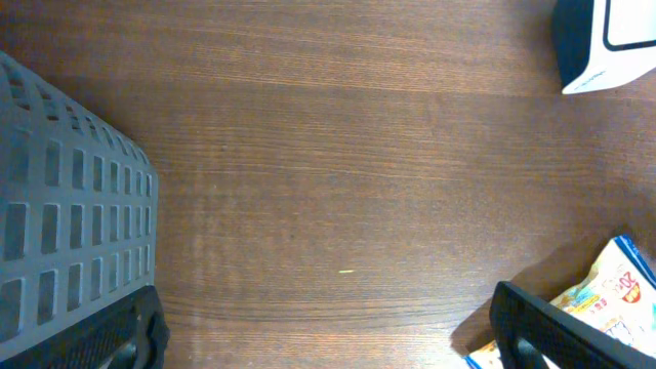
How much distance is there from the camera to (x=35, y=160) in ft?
0.53

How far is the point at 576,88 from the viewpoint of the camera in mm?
395

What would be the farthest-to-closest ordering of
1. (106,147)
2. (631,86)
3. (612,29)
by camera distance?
(631,86)
(612,29)
(106,147)

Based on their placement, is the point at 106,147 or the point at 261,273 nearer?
the point at 106,147

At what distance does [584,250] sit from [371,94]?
0.31m

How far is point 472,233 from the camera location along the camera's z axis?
1.267 ft

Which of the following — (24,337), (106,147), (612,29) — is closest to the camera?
(24,337)

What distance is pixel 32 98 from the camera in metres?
0.17

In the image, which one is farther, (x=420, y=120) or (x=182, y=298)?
(x=420, y=120)

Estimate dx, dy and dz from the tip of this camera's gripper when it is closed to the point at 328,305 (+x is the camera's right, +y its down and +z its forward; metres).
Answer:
(0.000, 0.100, 0.274)

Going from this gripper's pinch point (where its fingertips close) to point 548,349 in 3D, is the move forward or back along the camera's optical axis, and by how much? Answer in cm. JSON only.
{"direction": "back", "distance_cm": 2.8}

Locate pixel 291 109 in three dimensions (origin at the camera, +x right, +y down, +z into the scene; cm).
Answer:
(-4.4, -8.9, 38.9)

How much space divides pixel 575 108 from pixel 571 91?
2.1cm

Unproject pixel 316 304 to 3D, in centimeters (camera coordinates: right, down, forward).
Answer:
(-1.5, 13.3, 36.8)

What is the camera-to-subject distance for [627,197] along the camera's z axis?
1.317ft

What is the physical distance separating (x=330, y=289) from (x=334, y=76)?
24.7cm

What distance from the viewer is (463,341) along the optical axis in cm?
37.3

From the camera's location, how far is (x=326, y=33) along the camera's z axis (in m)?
0.40

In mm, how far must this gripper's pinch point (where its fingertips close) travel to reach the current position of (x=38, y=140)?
170

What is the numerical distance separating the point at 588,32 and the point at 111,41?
0.53 m

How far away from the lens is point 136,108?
0.38 metres

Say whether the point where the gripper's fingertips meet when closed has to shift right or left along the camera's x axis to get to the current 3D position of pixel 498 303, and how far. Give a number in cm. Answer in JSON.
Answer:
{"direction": "right", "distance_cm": 4.6}

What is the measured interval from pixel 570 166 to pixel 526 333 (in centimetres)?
41.4

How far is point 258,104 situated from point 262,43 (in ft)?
0.24

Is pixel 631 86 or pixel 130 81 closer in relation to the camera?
pixel 130 81

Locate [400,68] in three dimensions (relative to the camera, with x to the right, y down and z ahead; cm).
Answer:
(8.5, -14.2, 40.1)

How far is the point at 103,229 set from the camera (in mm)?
232
